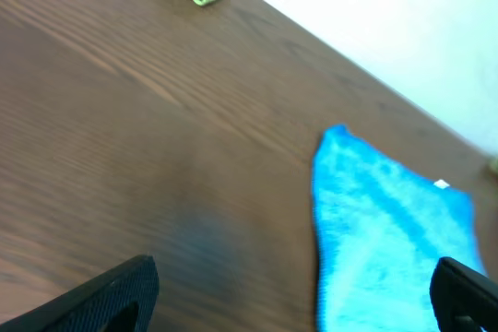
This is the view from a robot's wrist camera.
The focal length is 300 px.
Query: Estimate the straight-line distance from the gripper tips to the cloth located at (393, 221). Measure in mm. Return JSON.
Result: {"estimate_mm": 306}
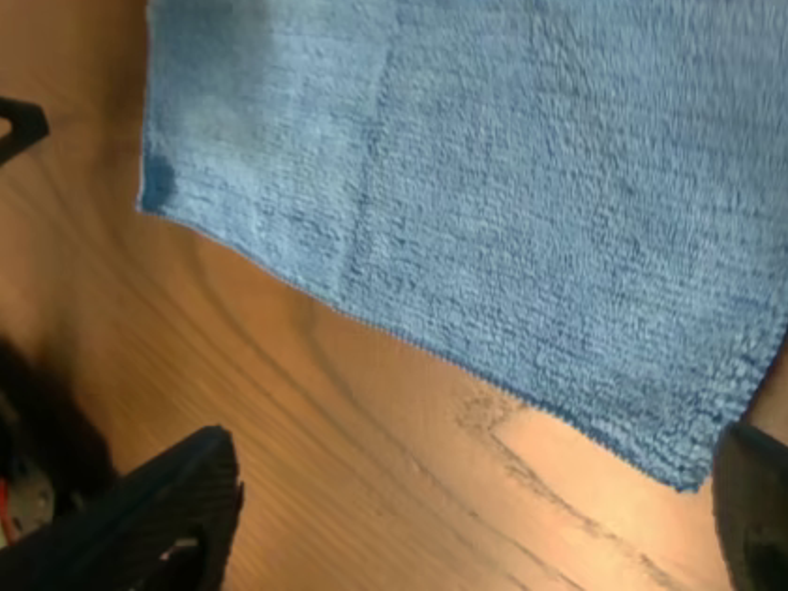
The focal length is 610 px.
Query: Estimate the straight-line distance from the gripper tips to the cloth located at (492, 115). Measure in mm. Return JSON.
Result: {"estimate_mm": 129}
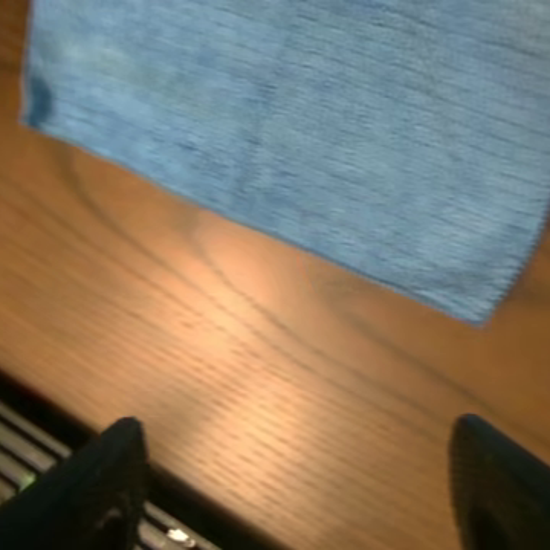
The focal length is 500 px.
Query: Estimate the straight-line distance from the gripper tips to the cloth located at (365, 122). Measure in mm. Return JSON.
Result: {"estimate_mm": 190}
